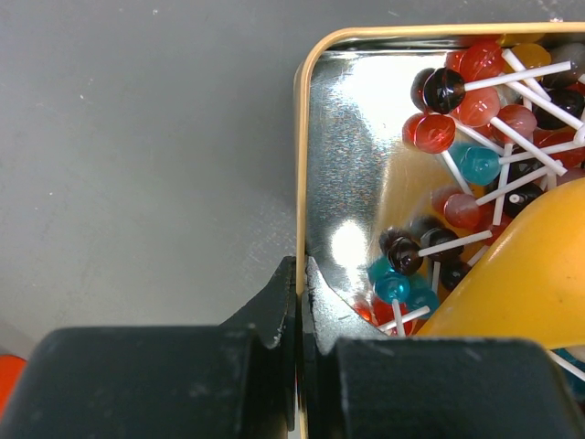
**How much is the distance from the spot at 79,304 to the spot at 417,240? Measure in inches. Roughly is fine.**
About 8 inches

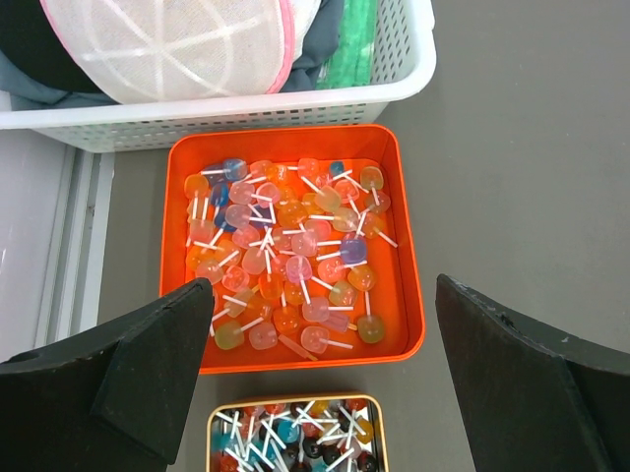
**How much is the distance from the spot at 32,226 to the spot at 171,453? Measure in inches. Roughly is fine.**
About 13 inches

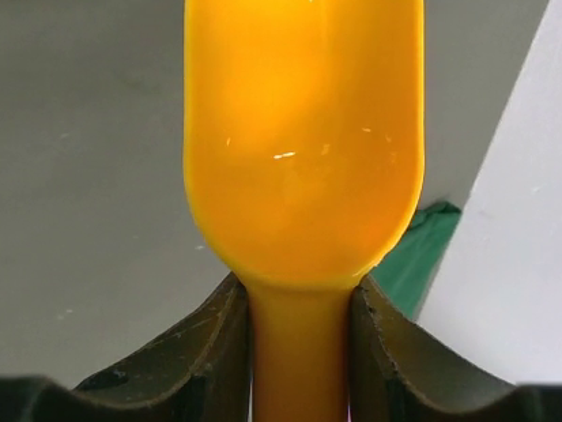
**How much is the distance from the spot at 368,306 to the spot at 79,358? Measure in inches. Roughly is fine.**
About 10 inches

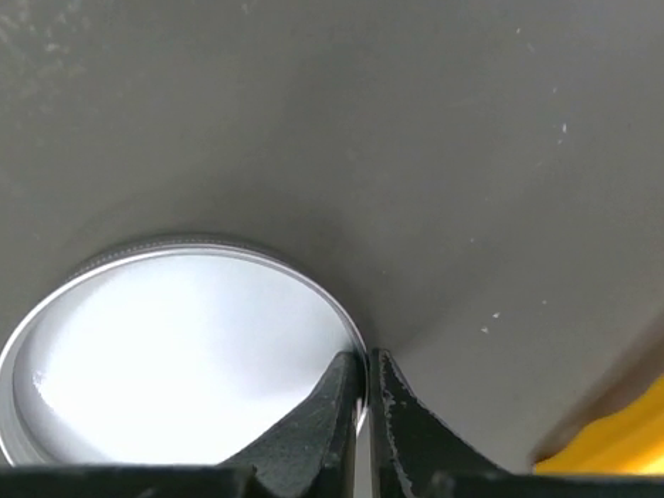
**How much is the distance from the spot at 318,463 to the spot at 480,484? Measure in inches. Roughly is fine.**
About 2 inches

